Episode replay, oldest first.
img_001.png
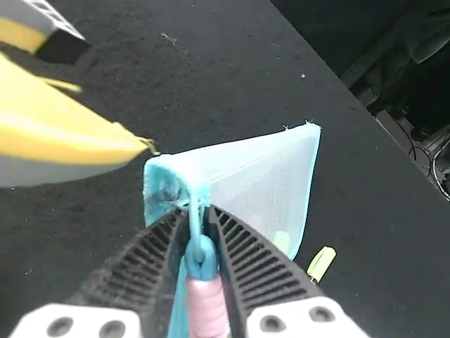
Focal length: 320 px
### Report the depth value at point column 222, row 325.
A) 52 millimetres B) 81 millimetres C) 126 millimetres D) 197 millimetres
C)

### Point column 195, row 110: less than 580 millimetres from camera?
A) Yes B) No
A)

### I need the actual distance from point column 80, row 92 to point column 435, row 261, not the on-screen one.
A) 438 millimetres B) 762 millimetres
A)

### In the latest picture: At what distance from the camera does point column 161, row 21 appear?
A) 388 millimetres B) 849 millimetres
A)

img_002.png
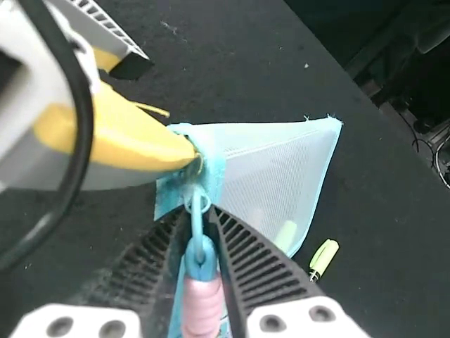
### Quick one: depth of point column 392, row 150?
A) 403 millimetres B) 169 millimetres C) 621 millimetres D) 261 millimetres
A)

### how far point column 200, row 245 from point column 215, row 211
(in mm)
17 millimetres

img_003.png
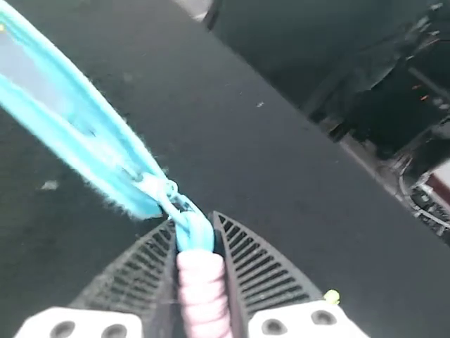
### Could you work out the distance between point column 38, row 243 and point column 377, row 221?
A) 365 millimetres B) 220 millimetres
A)

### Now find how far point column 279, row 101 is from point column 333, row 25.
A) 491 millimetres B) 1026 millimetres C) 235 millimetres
C)

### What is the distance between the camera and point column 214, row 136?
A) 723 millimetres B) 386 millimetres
B)

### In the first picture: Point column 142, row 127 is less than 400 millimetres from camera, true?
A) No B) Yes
B)

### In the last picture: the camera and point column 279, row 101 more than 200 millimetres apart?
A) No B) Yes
B)

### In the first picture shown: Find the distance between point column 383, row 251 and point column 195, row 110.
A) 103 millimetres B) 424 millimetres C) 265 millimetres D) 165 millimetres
C)

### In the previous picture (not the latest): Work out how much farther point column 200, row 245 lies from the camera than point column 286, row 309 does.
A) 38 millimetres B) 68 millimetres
A)

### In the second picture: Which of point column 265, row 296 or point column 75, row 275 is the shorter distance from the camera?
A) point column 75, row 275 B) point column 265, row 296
B)

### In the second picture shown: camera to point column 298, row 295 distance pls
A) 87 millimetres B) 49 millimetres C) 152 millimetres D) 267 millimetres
A)

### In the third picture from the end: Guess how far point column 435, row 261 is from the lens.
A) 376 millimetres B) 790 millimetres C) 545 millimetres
A)

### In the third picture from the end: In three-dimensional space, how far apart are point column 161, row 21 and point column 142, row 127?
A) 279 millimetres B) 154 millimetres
B)

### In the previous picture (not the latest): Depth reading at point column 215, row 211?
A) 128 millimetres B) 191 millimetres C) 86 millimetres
A)

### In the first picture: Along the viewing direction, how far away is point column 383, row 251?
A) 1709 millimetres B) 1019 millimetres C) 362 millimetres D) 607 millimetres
C)

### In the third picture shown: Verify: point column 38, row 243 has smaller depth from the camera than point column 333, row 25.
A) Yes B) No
A)

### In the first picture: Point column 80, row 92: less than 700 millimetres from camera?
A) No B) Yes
B)

